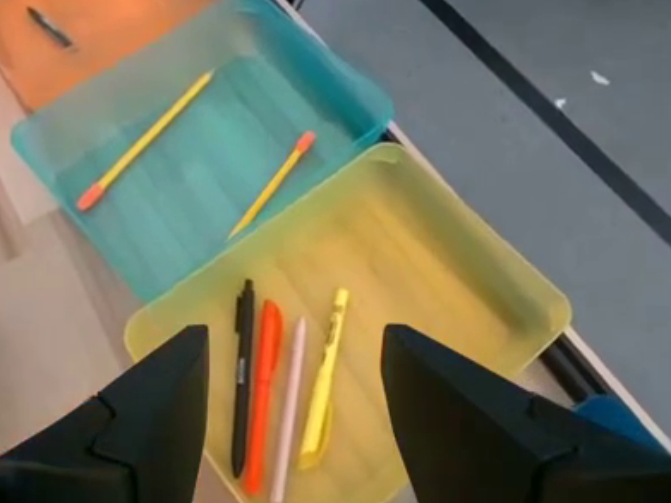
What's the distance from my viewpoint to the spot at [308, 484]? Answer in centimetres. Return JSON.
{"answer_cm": 39.1}
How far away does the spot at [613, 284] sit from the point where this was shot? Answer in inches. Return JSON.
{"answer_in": 60.4}
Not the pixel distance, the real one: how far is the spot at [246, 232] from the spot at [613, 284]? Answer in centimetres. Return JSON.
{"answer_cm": 137.2}
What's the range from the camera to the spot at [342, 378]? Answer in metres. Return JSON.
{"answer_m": 0.428}
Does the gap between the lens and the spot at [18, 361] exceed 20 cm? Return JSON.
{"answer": true}
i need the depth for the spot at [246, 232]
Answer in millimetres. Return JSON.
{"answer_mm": 401}
